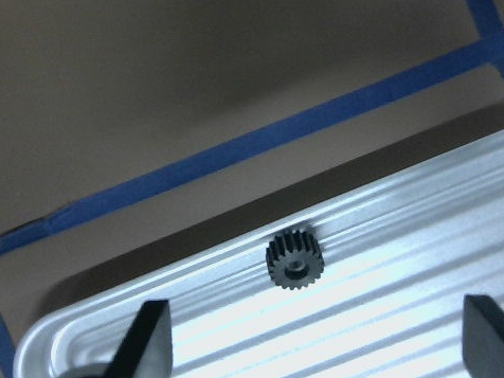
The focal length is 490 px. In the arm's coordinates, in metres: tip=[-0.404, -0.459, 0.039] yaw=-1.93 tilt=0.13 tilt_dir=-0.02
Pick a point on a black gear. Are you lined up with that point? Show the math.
Black gear: at (294, 261)
Spot straight below the gripper: (312, 285)
Error right in the image ~ -0.007 m
Error up in the image ~ 0.010 m
Image right, in the arm's axes = (cos(yaw), sin(yaw)) = (cos(-1.93), sin(-1.93)) = (-0.352, -0.936)
Image up, in the arm's axes = (-sin(yaw), cos(yaw)) = (0.936, -0.352)
Move = error right * image right + error up * image up = -0.007 * (-0.352, -0.936) + 0.010 * (0.936, -0.352) = (0.012, 0.003) m
New position = tip + move = (-0.404, -0.459) + (0.012, 0.003) = (-0.392, -0.456) m
Distance to move = sqrt(0.012**2 + 0.003**2) = 0.012 m
Lined up (within 0.02 m)? 0.012 < 0.02, so yes
